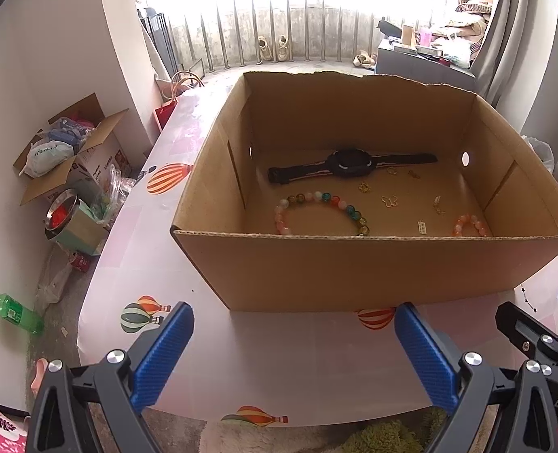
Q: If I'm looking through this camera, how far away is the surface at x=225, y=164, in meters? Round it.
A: about 0.19 m
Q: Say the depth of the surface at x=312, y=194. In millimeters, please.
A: about 299 mm
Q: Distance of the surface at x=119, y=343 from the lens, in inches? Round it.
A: about 7 in
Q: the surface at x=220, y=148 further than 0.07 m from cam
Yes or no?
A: yes
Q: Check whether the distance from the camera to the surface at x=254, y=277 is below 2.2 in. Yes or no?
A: no
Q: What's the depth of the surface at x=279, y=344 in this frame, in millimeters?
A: about 179 mm
